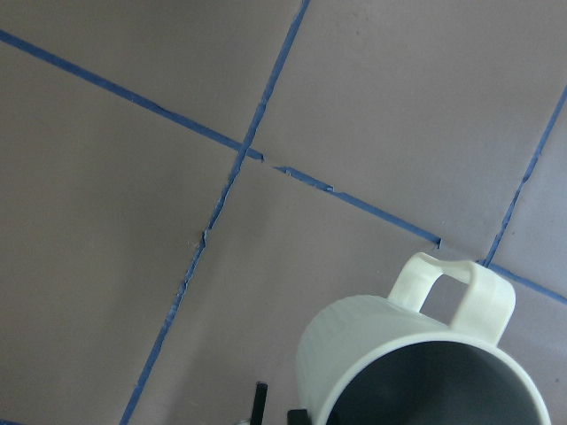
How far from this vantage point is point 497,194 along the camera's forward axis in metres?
0.593

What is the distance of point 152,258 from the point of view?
480mm

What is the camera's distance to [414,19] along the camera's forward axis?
521 millimetres

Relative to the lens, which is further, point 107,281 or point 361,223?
point 361,223

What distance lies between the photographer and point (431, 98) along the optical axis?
1.784 ft

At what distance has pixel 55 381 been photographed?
1.545ft

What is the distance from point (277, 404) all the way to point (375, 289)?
0.662 feet

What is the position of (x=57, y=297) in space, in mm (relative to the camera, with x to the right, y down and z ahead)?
(-253, 92, 458)

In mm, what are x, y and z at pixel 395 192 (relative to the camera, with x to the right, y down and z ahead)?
(149, -30, 550)

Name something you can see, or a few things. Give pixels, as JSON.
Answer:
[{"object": "cup", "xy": [390, 354]}]

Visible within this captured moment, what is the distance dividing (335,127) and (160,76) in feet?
0.699

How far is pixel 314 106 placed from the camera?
1.654ft

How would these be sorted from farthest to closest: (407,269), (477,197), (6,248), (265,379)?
(477,197)
(265,379)
(6,248)
(407,269)

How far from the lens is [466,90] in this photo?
0.555 m

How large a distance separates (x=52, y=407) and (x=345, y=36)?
1.831 feet

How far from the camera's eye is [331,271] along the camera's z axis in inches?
21.37

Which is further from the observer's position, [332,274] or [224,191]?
[332,274]

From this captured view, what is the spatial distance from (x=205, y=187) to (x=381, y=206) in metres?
0.231
